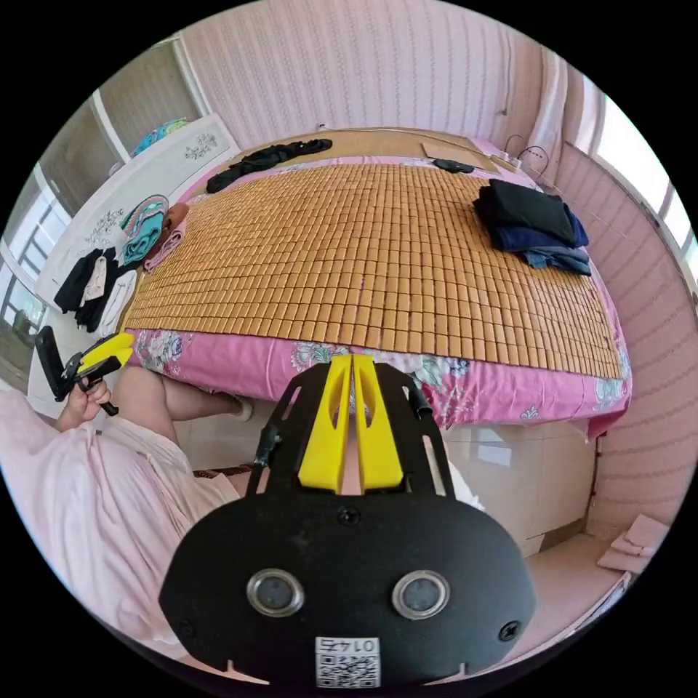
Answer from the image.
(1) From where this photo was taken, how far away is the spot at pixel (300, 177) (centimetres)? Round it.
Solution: 65 centimetres.
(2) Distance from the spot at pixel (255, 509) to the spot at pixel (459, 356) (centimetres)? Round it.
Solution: 36 centimetres.
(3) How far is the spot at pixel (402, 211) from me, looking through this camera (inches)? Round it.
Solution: 19 inches.
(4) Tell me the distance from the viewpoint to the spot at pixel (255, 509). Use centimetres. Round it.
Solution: 4 centimetres.
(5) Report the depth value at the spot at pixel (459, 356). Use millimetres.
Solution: 324 millimetres.
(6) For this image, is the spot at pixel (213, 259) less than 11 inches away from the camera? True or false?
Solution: False.
